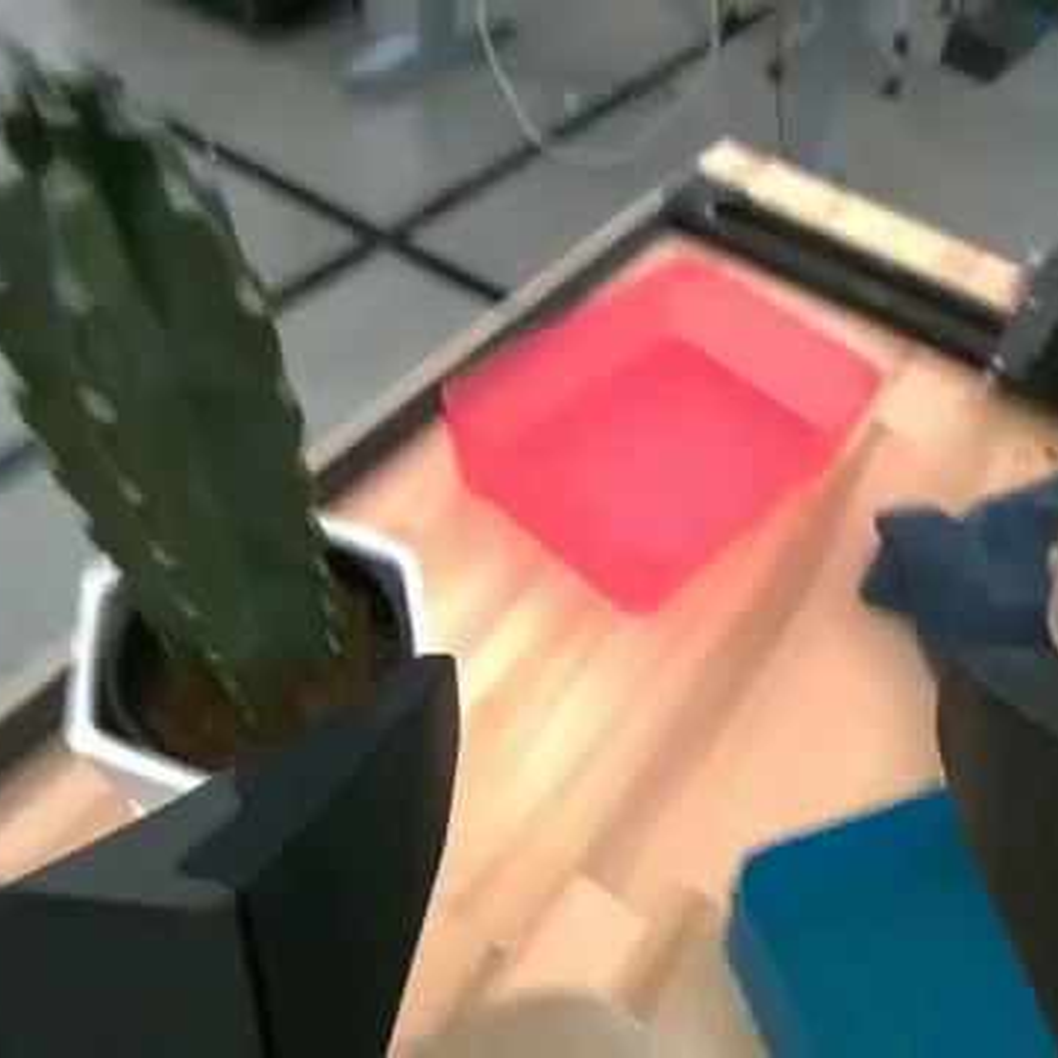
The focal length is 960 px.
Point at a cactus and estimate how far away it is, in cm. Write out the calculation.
Pixel: (154, 383)
Edge pixels: (42, 443), (281, 344)
Span in the image = √((281 - 42)² + (443 - 344)²) = 259 px
Physical span ≈ 6.1 cm
Depth = focal length · physical span / span in the image = 960 · 6.1 / 259 = 22.6 cm
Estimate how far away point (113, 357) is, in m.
0.201
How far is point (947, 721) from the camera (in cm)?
10.6
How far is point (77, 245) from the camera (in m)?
0.183
